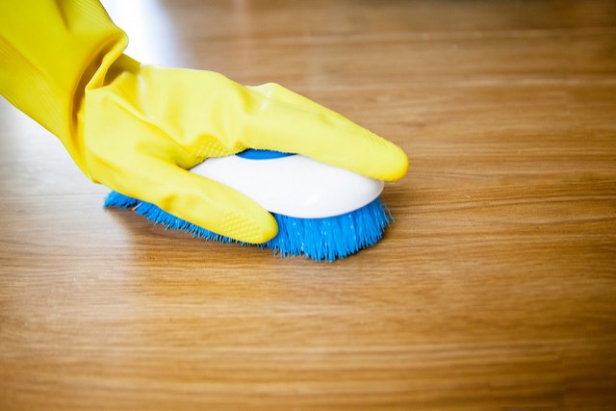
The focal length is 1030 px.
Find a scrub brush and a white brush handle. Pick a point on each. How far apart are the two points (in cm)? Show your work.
Scrub brush: at (292, 201), depth ≈ 52.6 cm
White brush handle: at (293, 184), depth ≈ 52.7 cm
Offset across the image ≈ 0.9 cm
Depth offset = 52.7 - 52.6 = 0.1 cm
Total distance = √(offset across the image² + depth offset²) = √(0.9² + 0.1²) = 0.9 cm
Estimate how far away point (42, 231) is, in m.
0.584
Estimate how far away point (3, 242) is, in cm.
57.8
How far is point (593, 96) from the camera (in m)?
0.716
